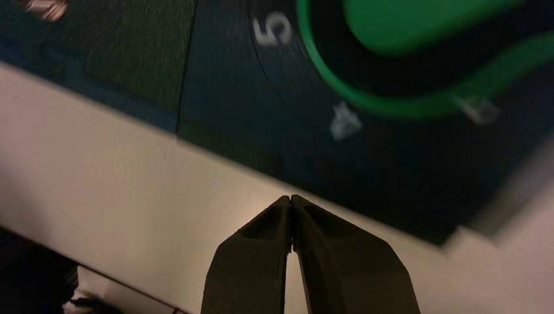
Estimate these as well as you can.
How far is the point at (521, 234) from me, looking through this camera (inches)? That's 6.8 in.
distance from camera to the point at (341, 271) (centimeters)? About 7.1 cm.
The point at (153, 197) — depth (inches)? Maybe 9.5 in.
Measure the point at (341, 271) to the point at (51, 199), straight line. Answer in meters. It's about 0.318 m.
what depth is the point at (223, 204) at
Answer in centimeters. About 22.4 cm.
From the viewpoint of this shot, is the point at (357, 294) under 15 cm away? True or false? True
